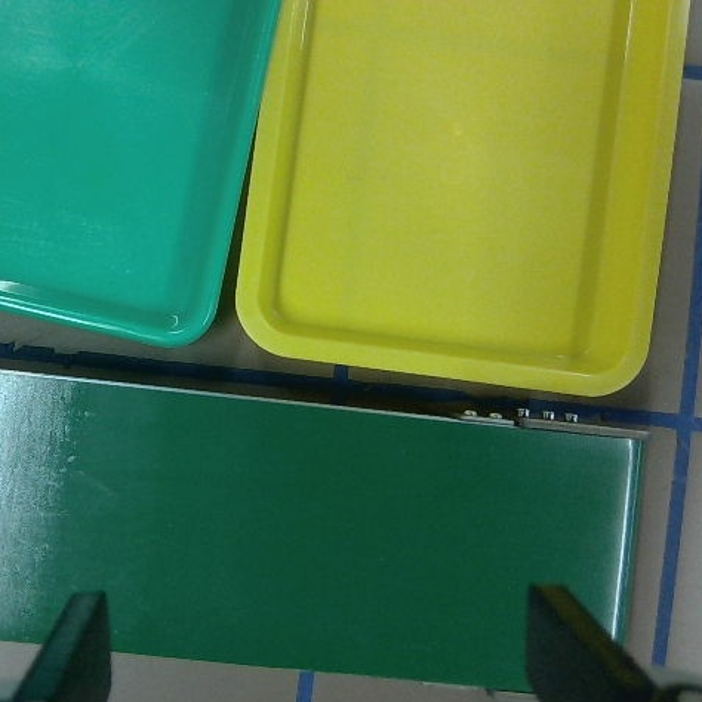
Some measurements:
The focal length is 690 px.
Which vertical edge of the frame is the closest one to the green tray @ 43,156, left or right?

Left.

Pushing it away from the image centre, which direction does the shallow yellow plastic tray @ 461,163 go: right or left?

Right.

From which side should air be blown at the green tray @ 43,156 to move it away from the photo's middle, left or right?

Right.

